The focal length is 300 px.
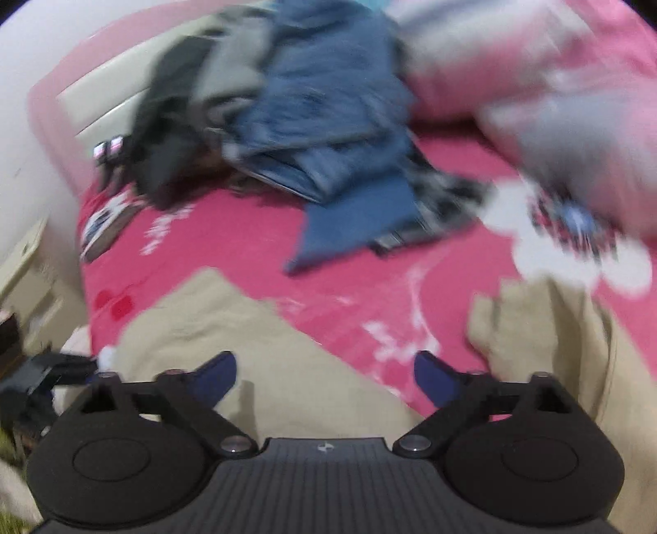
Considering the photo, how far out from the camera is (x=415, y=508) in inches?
1.48

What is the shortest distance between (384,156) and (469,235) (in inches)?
6.18

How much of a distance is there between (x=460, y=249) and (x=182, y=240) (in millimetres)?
367

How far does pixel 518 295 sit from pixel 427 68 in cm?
35.8

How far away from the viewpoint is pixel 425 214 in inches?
12.50

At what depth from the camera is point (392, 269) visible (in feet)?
0.942

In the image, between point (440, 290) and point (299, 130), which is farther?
point (299, 130)

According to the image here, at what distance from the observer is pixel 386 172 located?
379 millimetres

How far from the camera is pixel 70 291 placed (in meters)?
0.738

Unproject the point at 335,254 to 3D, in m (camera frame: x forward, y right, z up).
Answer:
(0.313, 0.010, 0.028)

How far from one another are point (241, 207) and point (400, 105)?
26.6cm

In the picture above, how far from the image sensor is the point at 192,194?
0.497m

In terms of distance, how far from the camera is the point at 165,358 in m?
0.202

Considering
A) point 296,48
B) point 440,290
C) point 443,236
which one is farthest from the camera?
point 296,48

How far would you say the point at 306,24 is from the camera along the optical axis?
13.42 inches

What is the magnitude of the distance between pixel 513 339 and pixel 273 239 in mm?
277

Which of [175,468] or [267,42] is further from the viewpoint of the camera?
[267,42]

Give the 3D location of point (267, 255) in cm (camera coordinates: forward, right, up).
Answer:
(34.1, -6.5, 2.9)

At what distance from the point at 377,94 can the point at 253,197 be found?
0.232 meters

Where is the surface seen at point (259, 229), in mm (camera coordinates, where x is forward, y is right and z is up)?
(376, -84, 65)

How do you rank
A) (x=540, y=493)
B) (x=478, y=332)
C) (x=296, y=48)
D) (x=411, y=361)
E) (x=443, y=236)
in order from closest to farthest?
(x=540, y=493) < (x=478, y=332) < (x=411, y=361) < (x=443, y=236) < (x=296, y=48)

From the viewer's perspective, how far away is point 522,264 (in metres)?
0.248

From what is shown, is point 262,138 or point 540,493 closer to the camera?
point 540,493
